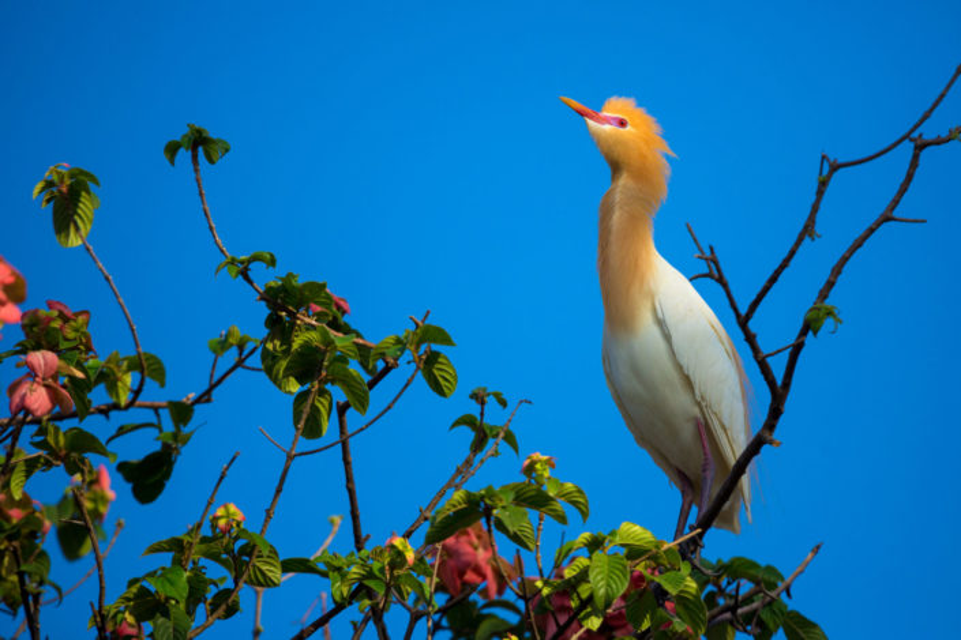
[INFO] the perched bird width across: 0.13 m
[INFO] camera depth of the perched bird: 1.59 m
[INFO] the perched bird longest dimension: 0.50 m
